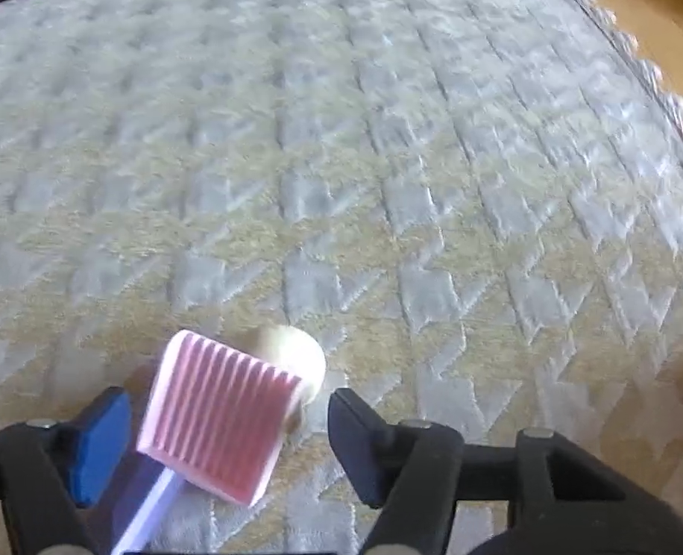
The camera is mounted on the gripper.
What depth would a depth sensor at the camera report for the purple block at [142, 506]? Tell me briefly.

127 mm, roughly.

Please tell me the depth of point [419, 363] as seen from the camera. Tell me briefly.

About 189 mm from the camera.

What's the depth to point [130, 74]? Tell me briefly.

286 mm, roughly.

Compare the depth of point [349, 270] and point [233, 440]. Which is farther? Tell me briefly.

I'd go with point [349, 270].

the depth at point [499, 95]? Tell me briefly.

About 279 mm.

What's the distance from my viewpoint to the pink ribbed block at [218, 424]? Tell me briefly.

Looks like 131 mm.

